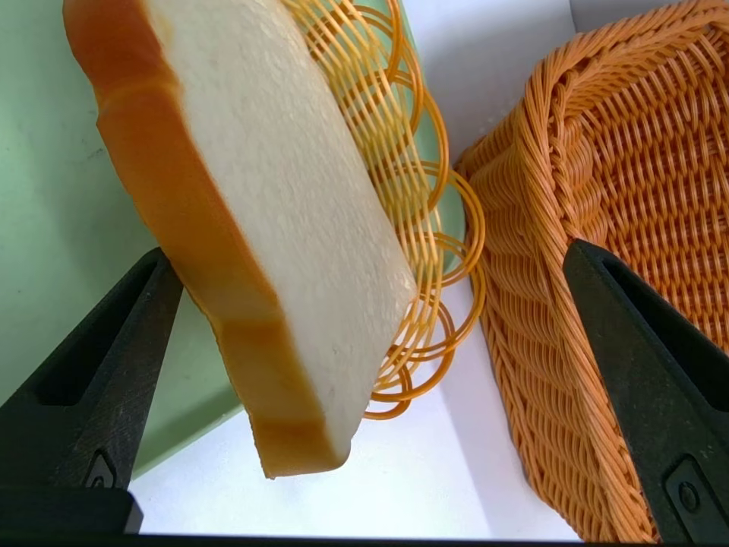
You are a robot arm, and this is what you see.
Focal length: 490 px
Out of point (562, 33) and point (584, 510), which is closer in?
point (584, 510)

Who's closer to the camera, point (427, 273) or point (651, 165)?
point (427, 273)

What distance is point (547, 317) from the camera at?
around 22.3 centimetres

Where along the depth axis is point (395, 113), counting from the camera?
around 19.0 centimetres

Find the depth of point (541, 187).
around 18.4 centimetres

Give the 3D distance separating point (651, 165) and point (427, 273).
around 20.2 centimetres

